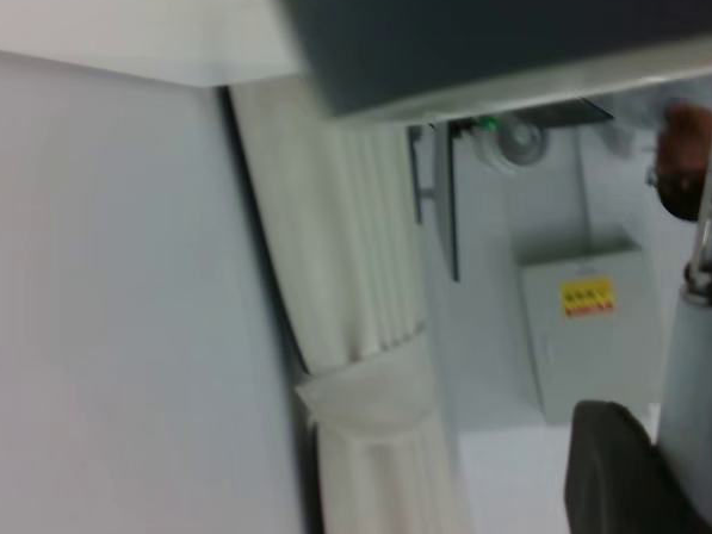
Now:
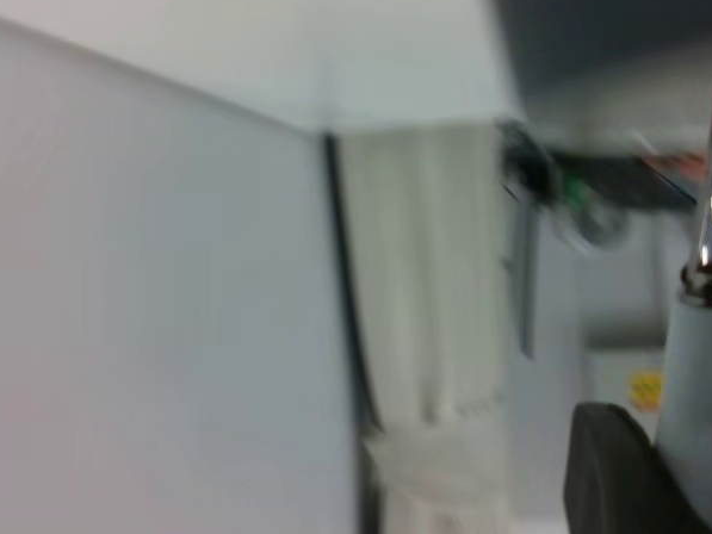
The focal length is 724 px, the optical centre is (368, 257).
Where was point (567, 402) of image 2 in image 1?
[502, 318]
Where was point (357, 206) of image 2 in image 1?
[261, 157]
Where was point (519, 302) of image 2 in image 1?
[446, 228]
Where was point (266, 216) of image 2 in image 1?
[162, 178]
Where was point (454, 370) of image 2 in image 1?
[375, 308]
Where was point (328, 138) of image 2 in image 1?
[224, 89]
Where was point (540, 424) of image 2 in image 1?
[479, 341]
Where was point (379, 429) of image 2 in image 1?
[308, 375]
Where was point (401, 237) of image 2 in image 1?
[309, 184]
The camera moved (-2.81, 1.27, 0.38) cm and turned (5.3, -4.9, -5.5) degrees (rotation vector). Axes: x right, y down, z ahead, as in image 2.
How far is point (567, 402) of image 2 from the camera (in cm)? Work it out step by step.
Match in image 1: (502, 318)
Lens distortion: small
Without the rotation = (502, 318) rotated by (-5.3, 4.9, 5.5) degrees = (559, 404)
Disparity in x = 559 − 567 = -8 px, too small to triangulate
Depth by eye ≈ 371.0 cm
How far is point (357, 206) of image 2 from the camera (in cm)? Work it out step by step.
Match in image 1: (261, 157)
Lens distortion: small
Without the rotation = (261, 157) rotated by (-5.3, 4.9, 5.5) degrees = (331, 218)
Disparity in x = 331 − 357 = -26 px
Pixels from centre = 331 − 368 = -37 px
Depth = (focal length × move right − pixels from centre × move ahead) ÷ disparity = (724 × (-2.81) − (-37) × 0.38) ÷ (-26) = (-2034.44 − (-14.06)) ÷ (-26) = -2020.38 ÷ (-26) = 77.7 cm
